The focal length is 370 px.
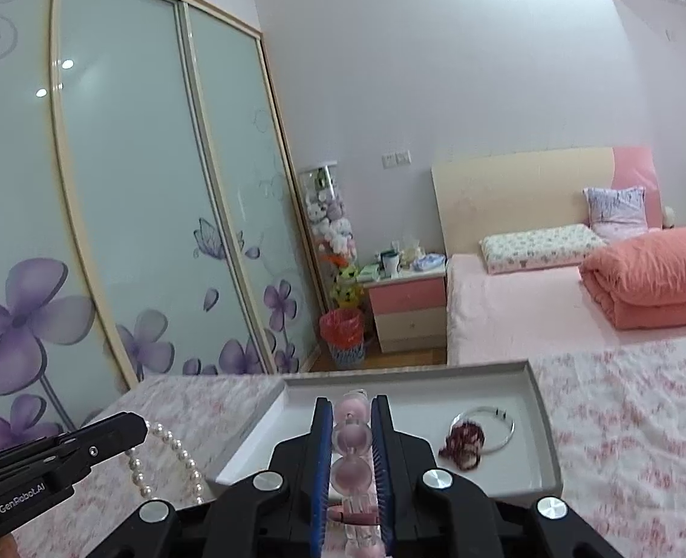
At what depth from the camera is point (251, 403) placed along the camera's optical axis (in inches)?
20.35

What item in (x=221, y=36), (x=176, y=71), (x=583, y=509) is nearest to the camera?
(x=583, y=509)

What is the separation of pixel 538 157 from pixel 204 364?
2.077 metres

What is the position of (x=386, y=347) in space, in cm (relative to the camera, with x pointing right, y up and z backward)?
(26.1, -40.7, -219.0)

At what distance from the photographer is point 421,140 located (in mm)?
2144

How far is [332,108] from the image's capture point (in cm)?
223.1

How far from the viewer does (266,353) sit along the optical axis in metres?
1.801

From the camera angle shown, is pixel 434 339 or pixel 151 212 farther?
pixel 434 339

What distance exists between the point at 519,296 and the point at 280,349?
48.19 inches

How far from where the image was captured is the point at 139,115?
3.944ft

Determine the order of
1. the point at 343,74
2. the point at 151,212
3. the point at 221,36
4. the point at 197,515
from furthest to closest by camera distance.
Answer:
the point at 343,74 → the point at 221,36 → the point at 151,212 → the point at 197,515

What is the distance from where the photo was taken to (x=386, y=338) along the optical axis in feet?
7.123

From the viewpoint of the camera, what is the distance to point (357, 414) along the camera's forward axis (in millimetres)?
121

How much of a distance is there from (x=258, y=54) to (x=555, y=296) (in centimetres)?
228.1

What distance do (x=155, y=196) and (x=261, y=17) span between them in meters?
1.791

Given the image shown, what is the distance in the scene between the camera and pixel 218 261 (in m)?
1.612

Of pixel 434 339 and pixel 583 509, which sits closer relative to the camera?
pixel 583 509

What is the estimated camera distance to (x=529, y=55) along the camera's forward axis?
179.4cm

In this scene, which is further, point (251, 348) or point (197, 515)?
point (251, 348)

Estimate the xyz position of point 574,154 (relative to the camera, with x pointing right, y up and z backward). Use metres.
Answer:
(1.368, 0.782, -1.832)

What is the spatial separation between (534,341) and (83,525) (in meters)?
1.211

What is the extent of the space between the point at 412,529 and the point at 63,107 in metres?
1.341

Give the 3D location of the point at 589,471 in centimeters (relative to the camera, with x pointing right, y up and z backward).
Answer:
(21.7, -16.3, -24.2)
